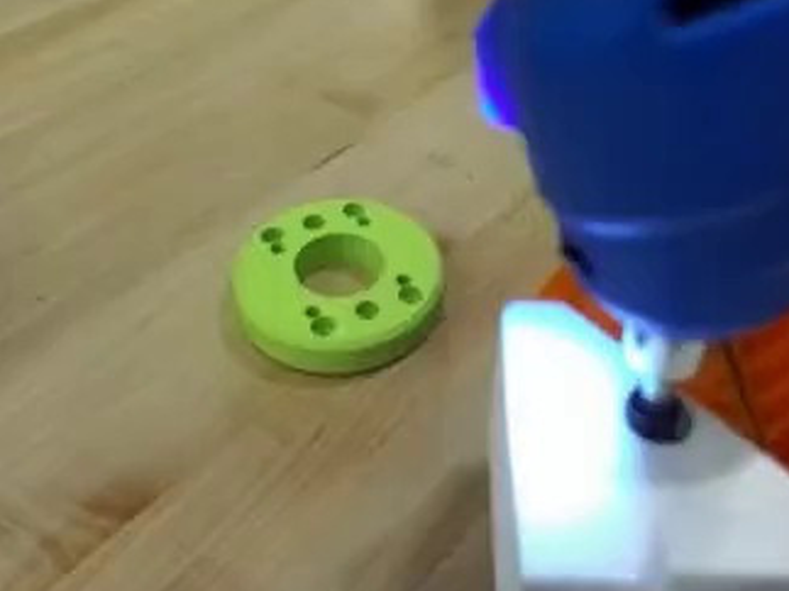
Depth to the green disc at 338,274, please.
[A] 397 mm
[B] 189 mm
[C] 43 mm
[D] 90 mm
[A]
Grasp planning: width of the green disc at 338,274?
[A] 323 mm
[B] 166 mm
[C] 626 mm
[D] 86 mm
[D]
